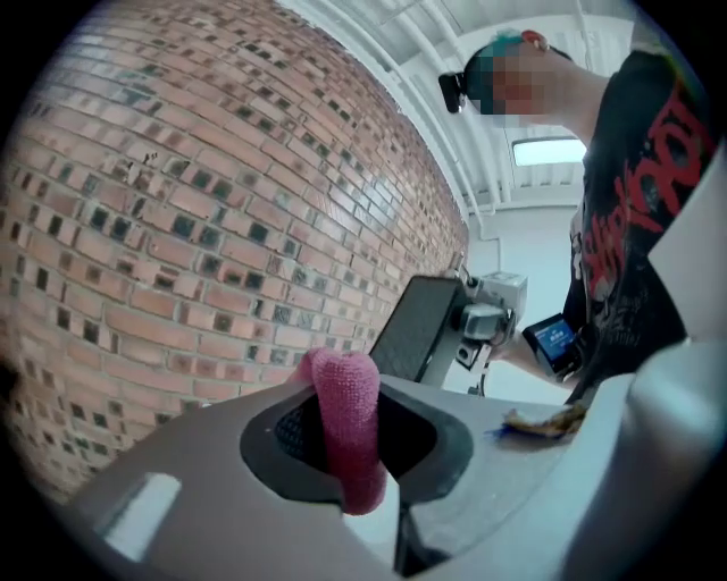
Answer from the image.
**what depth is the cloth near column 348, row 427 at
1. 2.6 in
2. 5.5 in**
1

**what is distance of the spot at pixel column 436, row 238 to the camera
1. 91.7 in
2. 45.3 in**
2

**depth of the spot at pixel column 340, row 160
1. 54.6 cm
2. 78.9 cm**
1

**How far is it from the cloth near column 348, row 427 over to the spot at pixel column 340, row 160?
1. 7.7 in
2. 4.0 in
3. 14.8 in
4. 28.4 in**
4

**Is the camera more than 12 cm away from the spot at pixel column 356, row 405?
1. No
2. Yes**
1

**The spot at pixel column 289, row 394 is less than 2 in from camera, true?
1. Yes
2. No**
2

